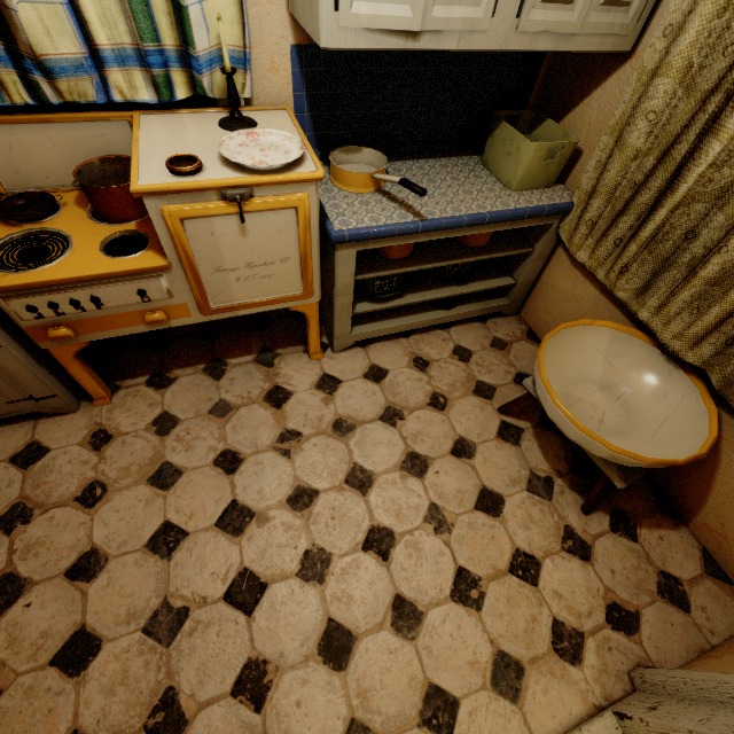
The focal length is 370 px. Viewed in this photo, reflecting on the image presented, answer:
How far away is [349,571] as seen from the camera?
4.90ft

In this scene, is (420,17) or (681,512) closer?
(420,17)

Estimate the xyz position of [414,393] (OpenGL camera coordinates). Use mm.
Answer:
(264, -149, -2035)

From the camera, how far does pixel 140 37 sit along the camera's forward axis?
1281mm

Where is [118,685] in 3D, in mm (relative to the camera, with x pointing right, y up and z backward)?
(-835, -1070, -1234)

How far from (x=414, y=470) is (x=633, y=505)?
1.06 meters

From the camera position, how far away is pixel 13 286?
1.23 m

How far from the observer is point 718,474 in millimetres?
1555

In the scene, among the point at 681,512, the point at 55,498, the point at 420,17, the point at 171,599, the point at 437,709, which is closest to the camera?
the point at 420,17

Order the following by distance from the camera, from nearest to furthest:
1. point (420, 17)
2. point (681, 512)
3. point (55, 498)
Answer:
point (420, 17), point (55, 498), point (681, 512)

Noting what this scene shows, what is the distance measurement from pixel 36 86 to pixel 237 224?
817mm

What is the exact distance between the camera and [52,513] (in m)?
1.53

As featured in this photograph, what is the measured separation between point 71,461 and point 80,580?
1.73ft

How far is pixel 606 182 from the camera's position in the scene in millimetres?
1640

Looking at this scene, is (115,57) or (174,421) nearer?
(115,57)

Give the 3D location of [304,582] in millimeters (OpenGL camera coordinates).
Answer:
(-248, -854, -1458)

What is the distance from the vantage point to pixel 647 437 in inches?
59.4

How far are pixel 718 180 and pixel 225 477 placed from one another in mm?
2211

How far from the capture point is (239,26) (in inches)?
52.9

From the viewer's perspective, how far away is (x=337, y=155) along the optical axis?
5.80 feet

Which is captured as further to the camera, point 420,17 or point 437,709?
point 437,709

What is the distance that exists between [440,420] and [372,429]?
0.37 m

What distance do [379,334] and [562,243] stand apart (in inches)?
44.9
